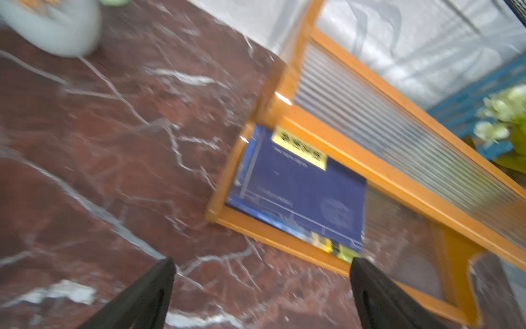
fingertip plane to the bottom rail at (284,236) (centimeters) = 11
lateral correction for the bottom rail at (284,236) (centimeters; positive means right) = 3
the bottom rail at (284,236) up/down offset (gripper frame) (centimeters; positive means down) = 10
